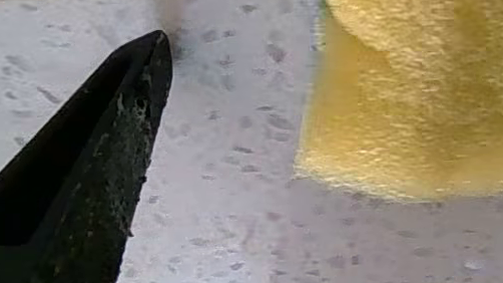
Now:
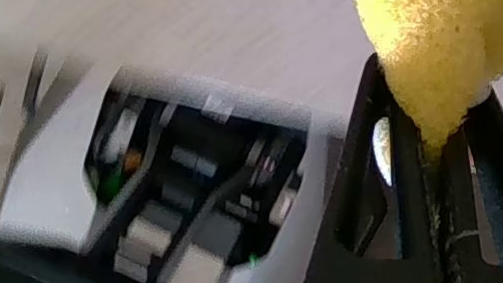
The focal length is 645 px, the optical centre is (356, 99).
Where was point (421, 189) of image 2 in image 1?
on the gripper
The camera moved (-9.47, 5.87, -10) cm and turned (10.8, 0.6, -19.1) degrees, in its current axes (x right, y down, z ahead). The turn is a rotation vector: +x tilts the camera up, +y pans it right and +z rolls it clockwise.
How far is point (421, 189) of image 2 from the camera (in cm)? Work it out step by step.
Match in image 1: it moves with the camera, so can't triangulate
Depth by eye ≈ 9.4 cm
